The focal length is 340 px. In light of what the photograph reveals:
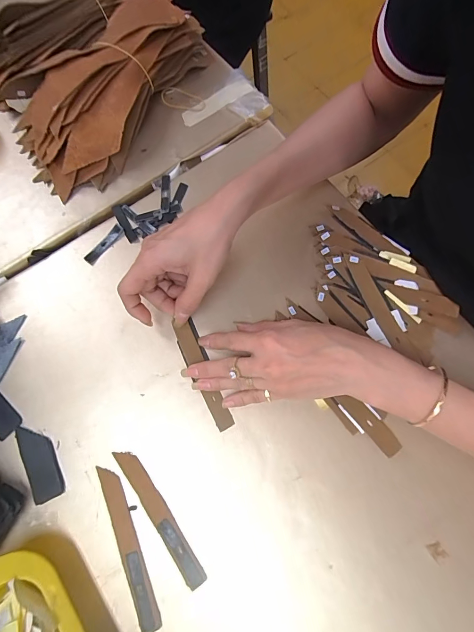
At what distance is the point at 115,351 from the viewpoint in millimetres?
336

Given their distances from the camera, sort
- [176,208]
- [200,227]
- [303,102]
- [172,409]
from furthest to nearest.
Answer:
[303,102], [176,208], [172,409], [200,227]

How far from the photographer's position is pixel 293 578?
0.299 meters

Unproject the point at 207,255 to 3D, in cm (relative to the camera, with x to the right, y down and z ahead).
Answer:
(-2.5, -5.2, 28.6)

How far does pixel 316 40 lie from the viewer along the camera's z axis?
137.6 centimetres

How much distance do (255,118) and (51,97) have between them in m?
0.233

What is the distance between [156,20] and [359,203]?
31.0 centimetres

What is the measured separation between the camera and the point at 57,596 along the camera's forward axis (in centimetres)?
25.7

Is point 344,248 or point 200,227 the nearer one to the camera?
point 200,227

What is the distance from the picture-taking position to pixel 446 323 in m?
0.350

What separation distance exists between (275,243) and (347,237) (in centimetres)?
7.5

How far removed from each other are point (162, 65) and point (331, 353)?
1.236 feet

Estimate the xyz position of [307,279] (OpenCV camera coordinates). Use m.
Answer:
(0.073, -0.040, 0.361)

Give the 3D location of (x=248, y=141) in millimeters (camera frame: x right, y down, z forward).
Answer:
(14, -214, 402)

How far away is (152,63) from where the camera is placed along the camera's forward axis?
362mm

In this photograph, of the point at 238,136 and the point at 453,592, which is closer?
the point at 453,592

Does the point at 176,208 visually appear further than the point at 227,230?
Yes

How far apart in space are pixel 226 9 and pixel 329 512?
2.527 feet

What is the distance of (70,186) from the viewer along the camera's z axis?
36.8cm

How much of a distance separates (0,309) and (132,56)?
1.010 feet

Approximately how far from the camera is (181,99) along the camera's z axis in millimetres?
409

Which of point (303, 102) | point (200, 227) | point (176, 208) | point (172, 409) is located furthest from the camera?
point (303, 102)

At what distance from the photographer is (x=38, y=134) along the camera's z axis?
34.9 centimetres
